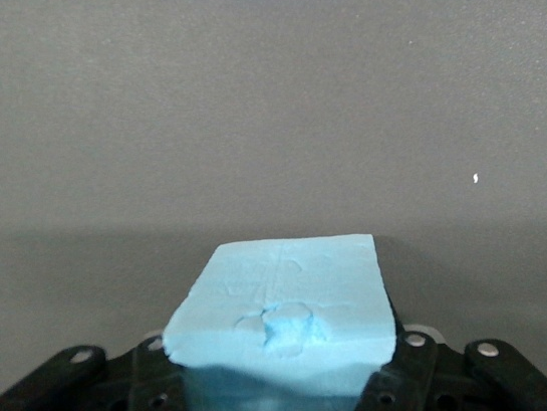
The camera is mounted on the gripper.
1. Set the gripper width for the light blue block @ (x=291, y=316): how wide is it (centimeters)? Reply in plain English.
From the image, the width of the light blue block @ (x=291, y=316) is estimated at 6.0cm.
